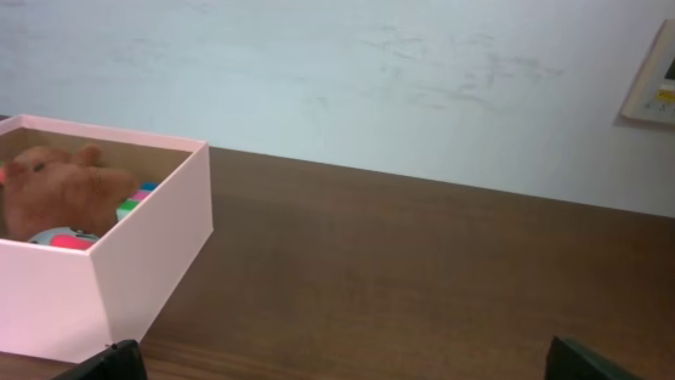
The left/right displacement of the brown plush toy relative to the tool tip is 0.227 metres to the left.
Along the tool axis, the brown plush toy sits beyond the tool tip by 0.233 metres.
